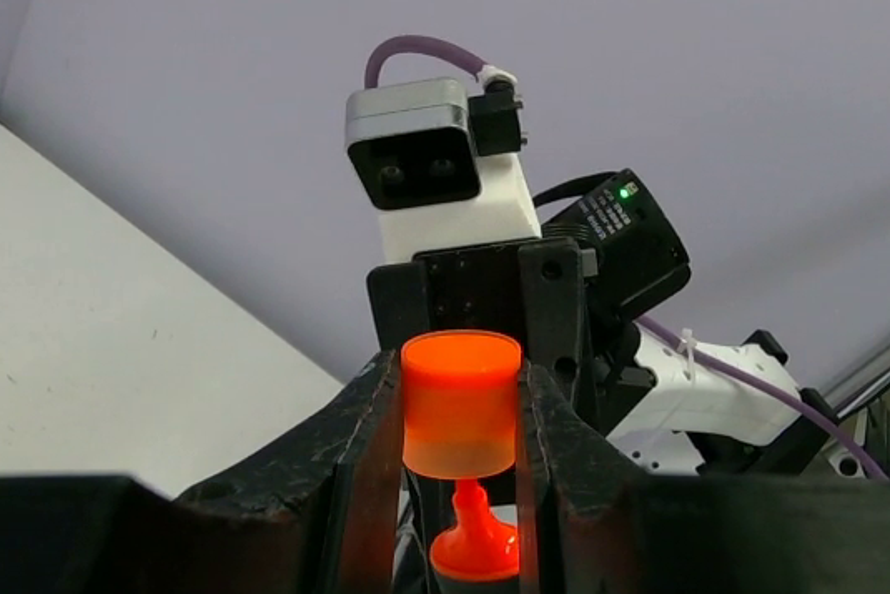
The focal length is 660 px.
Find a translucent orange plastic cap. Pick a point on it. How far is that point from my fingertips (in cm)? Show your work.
Where the fingertips would meet: at (460, 375), depth ~ 14.9 cm
Translucent orange plastic cap: at (459, 375), depth ~ 12.9 cm
Ahead = object depth - fingertip depth = 12.9 - 14.9 = -2.0 cm
Right of the fingertips ~ 0.1 cm
Down from the fingertips ~ -0.2 cm
Total distance = sqrt(ahead**2 + right**2 + down**2) = sqrt((-2.0)**2 + 0.1**2 + (-0.2)**2) = 2.0 cm
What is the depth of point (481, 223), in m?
0.24
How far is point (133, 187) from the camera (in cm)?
82.1
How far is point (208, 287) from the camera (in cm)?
80.0
